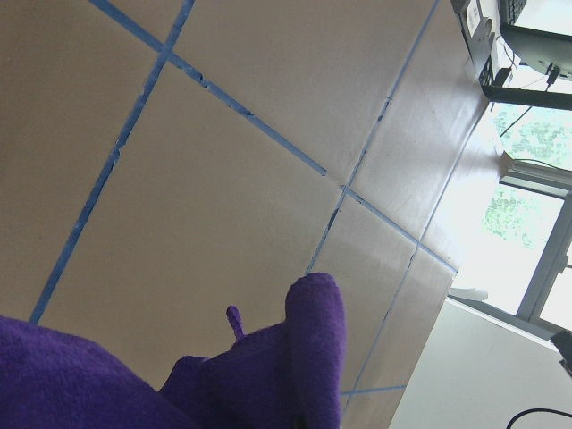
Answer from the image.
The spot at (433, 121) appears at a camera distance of 87 cm.
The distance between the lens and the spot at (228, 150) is 50 cm.
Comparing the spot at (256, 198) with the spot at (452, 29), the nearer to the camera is the spot at (256, 198).
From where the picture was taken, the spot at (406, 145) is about 82 cm away.
